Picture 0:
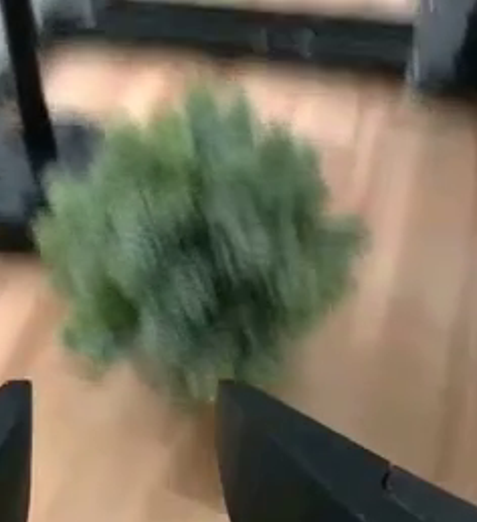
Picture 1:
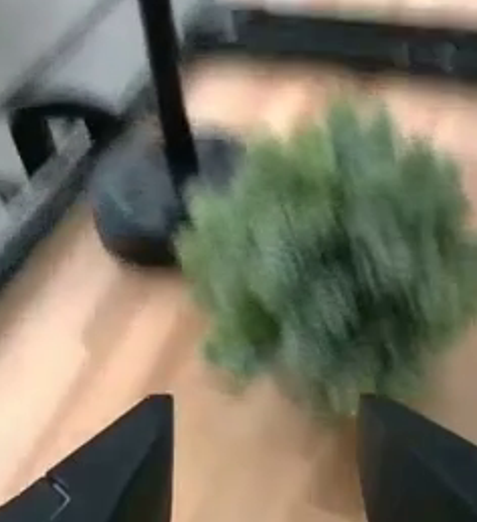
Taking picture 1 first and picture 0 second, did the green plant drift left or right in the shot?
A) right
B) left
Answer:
B)
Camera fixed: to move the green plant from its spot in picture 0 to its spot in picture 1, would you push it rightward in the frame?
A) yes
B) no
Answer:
A)
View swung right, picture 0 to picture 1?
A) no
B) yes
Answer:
A)
